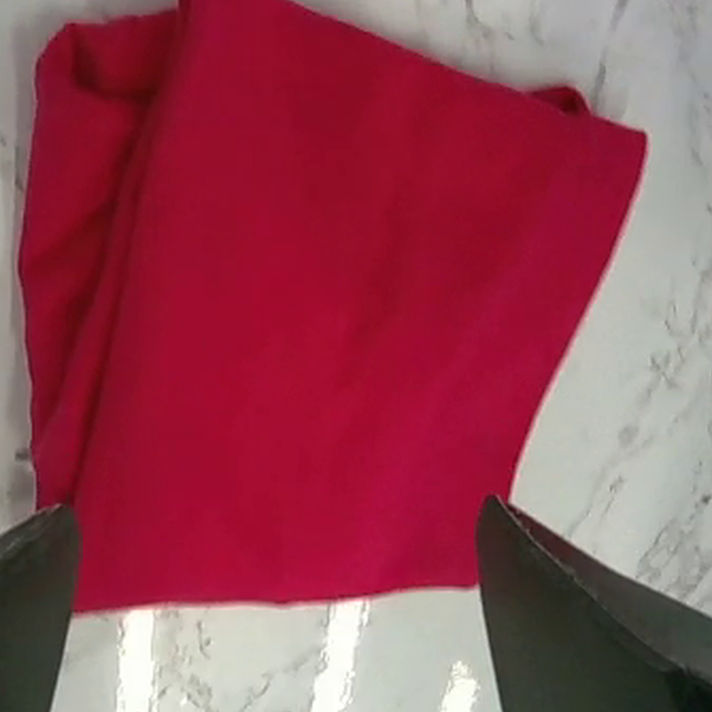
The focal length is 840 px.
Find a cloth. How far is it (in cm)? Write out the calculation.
Pixel: (315, 251)
Endpoints: (172, 602), (368, 34)
Size in the image = √((368 − 172)² + (602 − 34)²) = 601 px
Real size ≈ 20.6 cm
Distance = focal length × real size / size in the image = 840 × 20.6 / 601 = 28.8 cm
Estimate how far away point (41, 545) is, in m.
0.124
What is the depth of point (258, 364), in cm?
28.0
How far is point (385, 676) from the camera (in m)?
0.441
